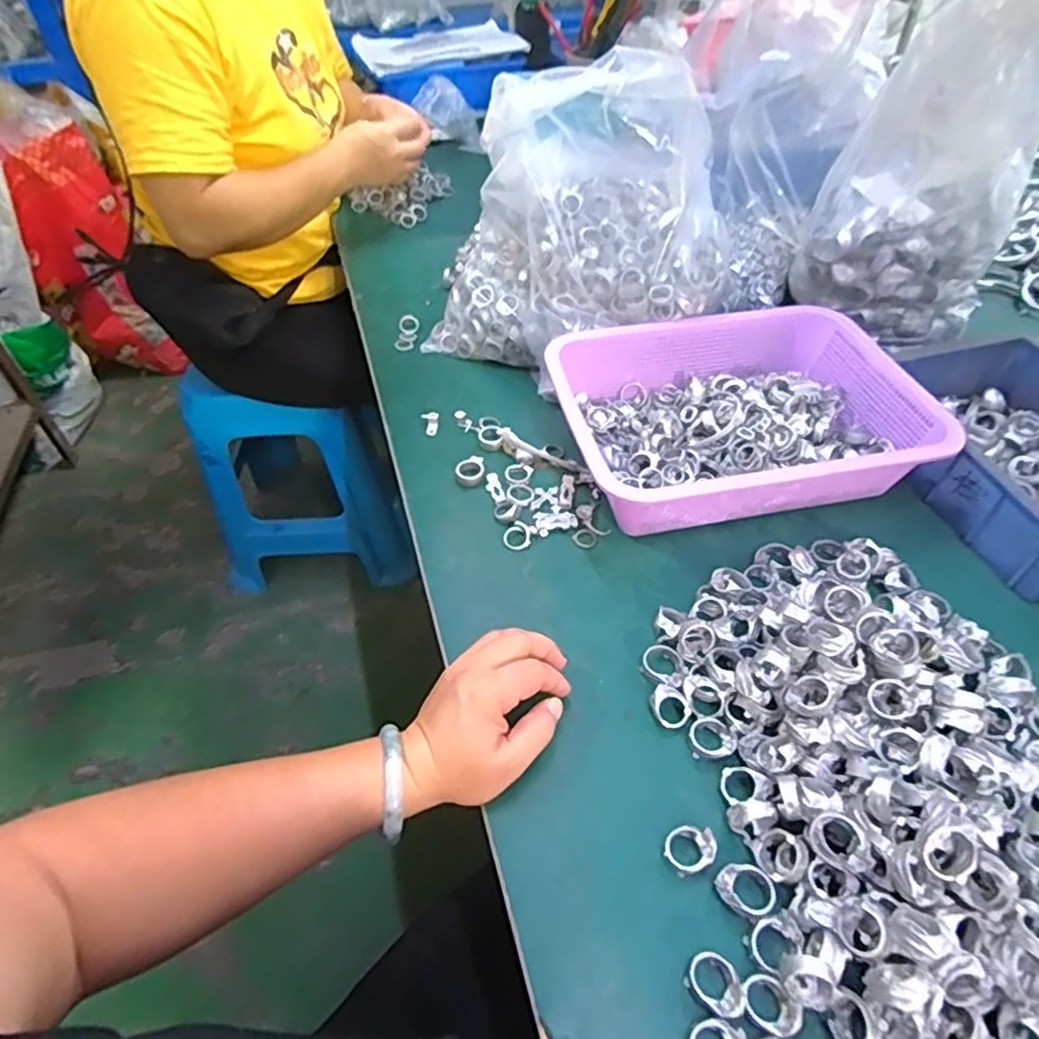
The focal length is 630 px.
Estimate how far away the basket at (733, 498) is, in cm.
57.1
